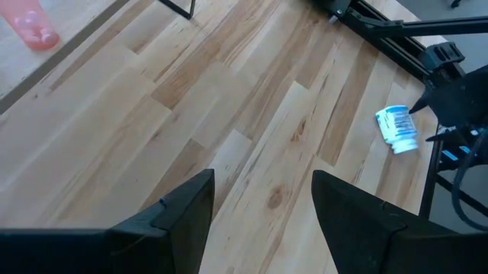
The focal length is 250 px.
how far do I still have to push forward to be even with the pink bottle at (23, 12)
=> About 4.5 in
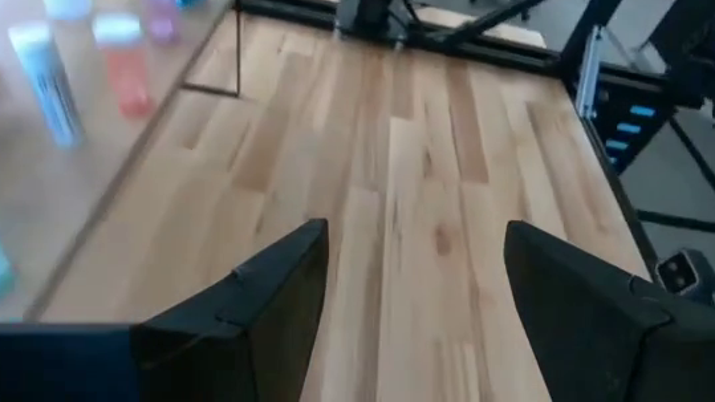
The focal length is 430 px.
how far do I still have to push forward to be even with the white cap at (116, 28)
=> About 7.0 in
